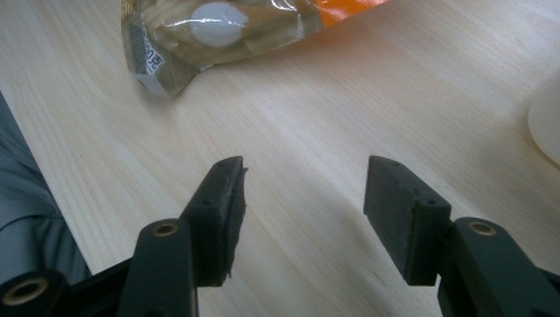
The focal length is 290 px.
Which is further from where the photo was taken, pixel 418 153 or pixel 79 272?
pixel 79 272

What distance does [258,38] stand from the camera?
15.1 centimetres

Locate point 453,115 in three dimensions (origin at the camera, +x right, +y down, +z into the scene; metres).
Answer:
(0.084, -0.021, 0.138)

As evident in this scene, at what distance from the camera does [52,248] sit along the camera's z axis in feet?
0.611

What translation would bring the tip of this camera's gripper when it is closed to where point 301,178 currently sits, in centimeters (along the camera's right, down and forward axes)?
(0.2, 0.3, 2.1)

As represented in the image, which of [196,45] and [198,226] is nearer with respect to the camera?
[198,226]

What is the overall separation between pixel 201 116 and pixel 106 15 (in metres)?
0.116

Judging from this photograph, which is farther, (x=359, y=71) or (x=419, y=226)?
(x=359, y=71)

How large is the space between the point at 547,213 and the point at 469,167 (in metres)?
0.032

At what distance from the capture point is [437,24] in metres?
0.162

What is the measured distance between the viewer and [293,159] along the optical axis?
0.138 meters

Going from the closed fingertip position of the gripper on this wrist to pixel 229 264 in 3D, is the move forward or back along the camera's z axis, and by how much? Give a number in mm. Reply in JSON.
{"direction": "back", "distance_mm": 38}

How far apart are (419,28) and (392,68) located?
1.29 inches

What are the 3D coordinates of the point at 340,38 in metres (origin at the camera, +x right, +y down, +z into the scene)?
(0.035, -0.069, 0.164)

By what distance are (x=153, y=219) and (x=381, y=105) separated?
124 millimetres

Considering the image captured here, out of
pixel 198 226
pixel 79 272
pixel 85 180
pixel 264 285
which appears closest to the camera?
pixel 198 226

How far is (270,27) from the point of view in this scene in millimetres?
147

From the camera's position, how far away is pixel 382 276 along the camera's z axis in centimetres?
11.4

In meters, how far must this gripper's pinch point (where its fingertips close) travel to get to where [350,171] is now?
0.032

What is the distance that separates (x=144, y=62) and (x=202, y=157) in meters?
0.059

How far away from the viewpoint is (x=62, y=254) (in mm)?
190

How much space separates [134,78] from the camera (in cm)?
16.9

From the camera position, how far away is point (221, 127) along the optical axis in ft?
0.491

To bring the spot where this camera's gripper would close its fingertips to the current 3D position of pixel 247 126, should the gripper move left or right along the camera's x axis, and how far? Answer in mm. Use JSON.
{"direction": "left", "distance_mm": 25}

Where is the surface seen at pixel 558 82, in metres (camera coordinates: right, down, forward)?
(0.130, -0.035, 0.134)

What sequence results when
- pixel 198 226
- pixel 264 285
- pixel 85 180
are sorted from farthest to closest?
pixel 85 180 → pixel 264 285 → pixel 198 226

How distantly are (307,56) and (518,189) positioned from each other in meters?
0.119
